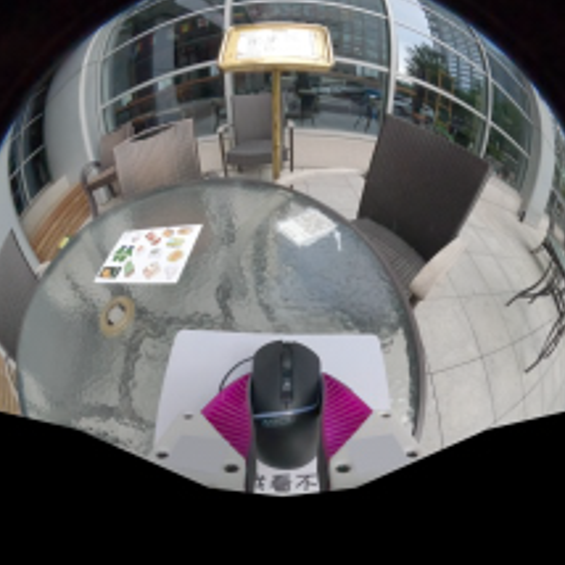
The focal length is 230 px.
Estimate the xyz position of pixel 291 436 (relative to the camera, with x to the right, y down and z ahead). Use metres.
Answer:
(0.005, 0.089, 0.112)

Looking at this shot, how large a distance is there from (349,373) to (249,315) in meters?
0.150

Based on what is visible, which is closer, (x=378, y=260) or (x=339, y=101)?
(x=378, y=260)

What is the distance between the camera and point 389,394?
229 mm

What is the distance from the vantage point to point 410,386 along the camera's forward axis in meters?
0.232

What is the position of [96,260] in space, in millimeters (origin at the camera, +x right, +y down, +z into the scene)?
(-424, -54, 394)

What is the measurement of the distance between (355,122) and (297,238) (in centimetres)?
271.8

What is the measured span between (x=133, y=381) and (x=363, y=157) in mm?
2916

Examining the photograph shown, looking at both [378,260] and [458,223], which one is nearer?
[378,260]

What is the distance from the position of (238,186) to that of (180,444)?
1.912ft

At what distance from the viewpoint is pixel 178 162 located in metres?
1.045

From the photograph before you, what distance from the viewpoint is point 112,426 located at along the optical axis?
18.8 cm

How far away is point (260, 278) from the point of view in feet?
1.144

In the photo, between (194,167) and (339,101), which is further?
(339,101)

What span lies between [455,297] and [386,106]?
212.8 centimetres

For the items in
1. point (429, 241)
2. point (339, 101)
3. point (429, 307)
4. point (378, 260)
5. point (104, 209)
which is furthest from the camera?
point (104, 209)

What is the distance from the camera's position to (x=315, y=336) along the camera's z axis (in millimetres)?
285

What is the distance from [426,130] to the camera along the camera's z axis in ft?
2.035

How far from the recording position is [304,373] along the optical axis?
0.130m

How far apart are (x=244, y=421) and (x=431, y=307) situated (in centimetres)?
145.0

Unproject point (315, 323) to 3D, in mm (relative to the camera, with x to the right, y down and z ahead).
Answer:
(43, 53, 297)

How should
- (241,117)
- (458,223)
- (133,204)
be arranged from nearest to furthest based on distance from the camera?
(133,204)
(458,223)
(241,117)

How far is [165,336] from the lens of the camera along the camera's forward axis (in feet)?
0.928
